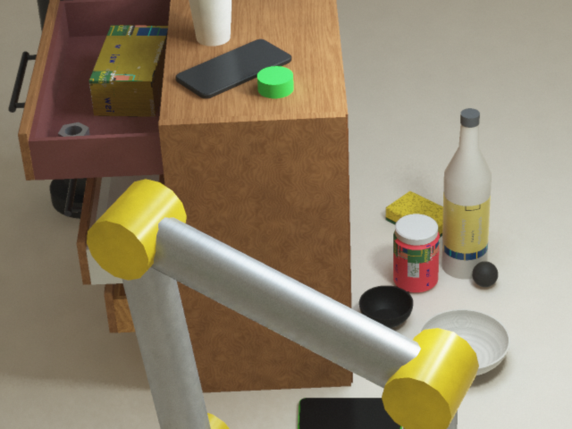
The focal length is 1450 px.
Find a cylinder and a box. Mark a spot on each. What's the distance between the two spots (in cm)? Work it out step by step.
Cylinder: at (275, 82), depth: about 195.9 cm
Box: at (130, 71), depth: about 210.1 cm
Gap across the image: about 21.4 cm
Depth gap = 210.1 - 195.9 = 14.2 cm
Straight-line distance = sqrt(gap across the image^2 + depth gap^2) = sqrt(21.4^2 + 14.2^2) = 25.7 cm
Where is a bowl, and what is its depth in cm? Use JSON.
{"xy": [386, 305], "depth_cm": 234.8}
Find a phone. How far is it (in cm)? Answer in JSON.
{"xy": [231, 68], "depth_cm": 202.2}
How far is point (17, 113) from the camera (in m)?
2.89
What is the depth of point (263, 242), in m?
2.04
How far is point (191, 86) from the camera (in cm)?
198.7
